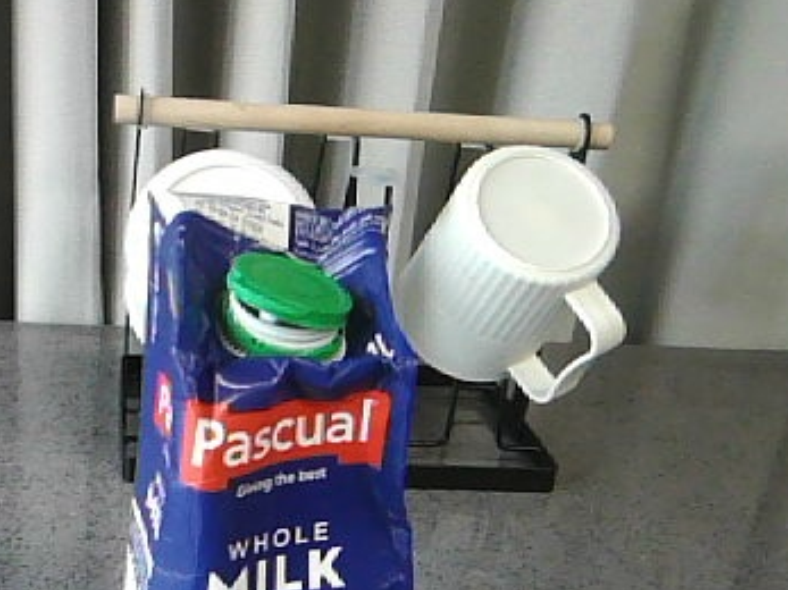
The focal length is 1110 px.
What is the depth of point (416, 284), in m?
0.549
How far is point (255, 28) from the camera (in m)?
0.664
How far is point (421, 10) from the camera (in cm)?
66.3
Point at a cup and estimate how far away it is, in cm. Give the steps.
Position in the image: (521, 243)
Edges: (460, 378), (596, 180)
Size in pixels = sqrt((596 - 460)^2 + (378 - 180)^2) = 240 px
Actual size ≈ 11.6 cm
Depth = focal length * actual size / size in pixels = 1110 * 11.6 / 240 = 53.6 cm
